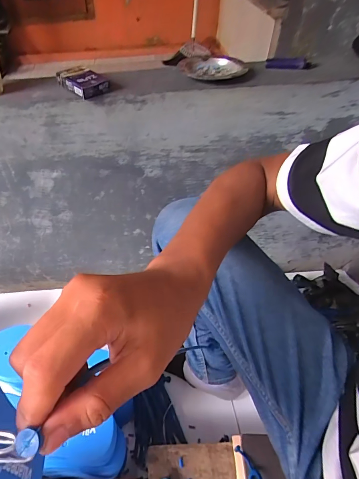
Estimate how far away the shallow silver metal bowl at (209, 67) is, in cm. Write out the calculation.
Edges: (179, 68), (248, 68)
True size ≈ 12.4 cm
Size in pixels = 248 - 179 = 69 px
Focal length ≈ 310 px
Depth = focal length × true size / size in pixels = 310 × 12.4 / 69 = 55.7 cm
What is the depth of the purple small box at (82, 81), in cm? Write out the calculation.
Edges: (63, 69), (104, 93)
True size ≈ 8.1 cm
Size in pixels = √((104 - 63)² + (93 - 69)²) = 48 px
Depth = focal length × true size / size in pixels = 310 × 8.1 / 48 = 52.3 cm
